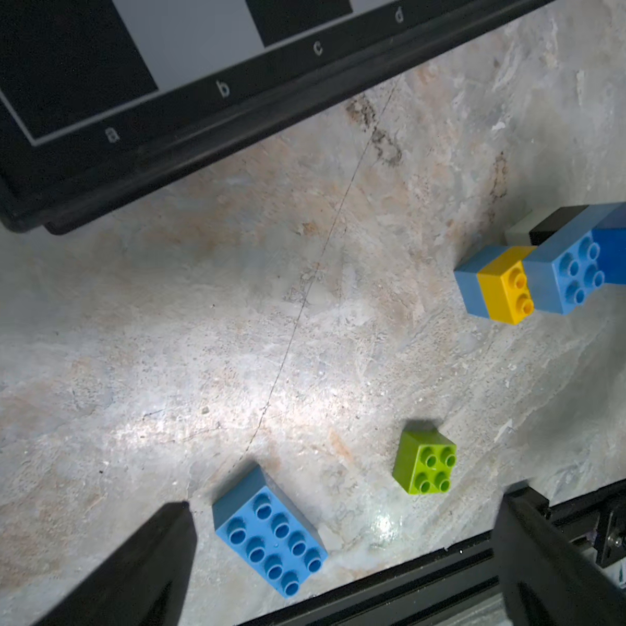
- In order to align with the lime-green square brick seen at (426,453), should the arm translate left or right?
= right
- Along the approach vector, what's the offset from the TCP to the lime-green square brick seen at (426,453), in cm?
= 9.6
